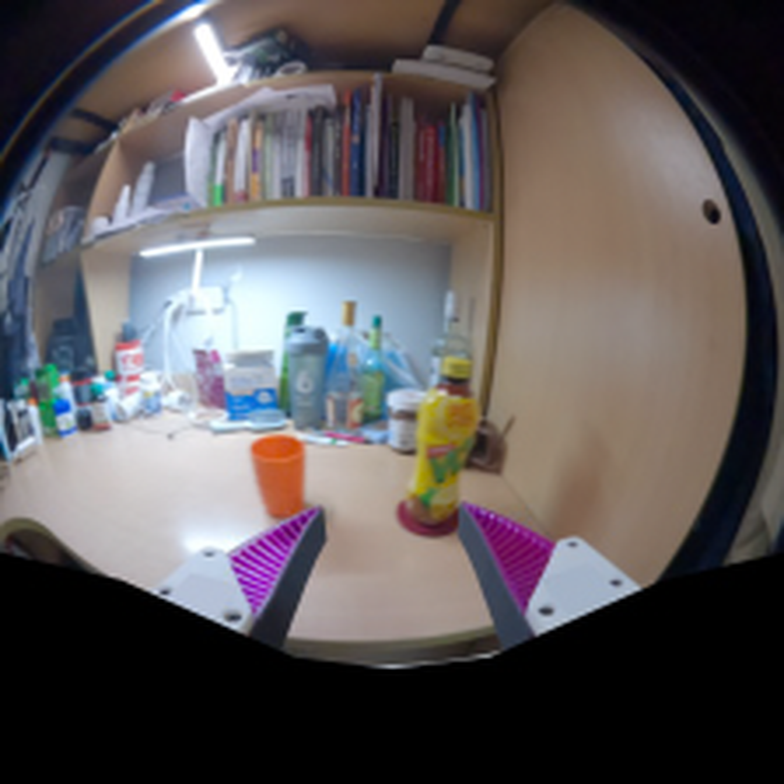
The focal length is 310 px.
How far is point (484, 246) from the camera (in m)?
0.535
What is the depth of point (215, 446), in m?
0.525
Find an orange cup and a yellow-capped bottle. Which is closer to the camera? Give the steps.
Orange cup: at (278, 484), depth ≈ 34.3 cm
Yellow-capped bottle: at (446, 421), depth ≈ 30.5 cm
Compare the depths: 30.5 < 34.3
Closer: yellow-capped bottle
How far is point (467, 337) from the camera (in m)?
0.624
